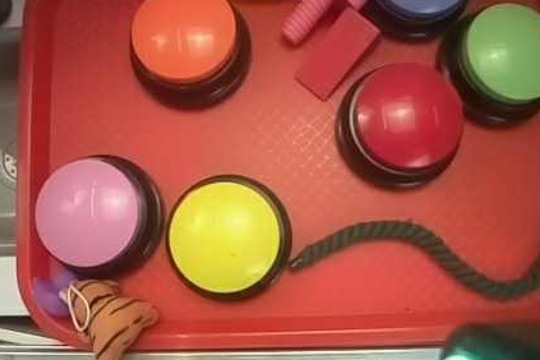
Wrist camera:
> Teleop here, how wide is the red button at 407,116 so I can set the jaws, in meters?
0.076 m.
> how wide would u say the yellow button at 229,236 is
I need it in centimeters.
8.2 cm.
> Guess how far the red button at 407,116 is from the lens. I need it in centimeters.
27.1 cm.
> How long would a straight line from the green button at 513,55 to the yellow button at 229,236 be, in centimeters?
22.6 cm.
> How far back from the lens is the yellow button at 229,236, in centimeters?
26.4 cm.
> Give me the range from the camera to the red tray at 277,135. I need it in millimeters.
303 mm.
